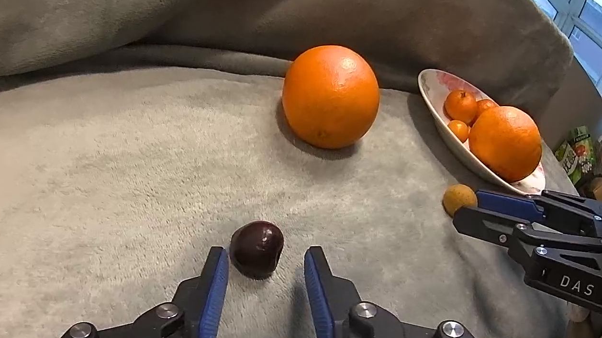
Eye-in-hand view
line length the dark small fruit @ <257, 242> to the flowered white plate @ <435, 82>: 272mm
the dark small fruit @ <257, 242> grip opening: 22mm
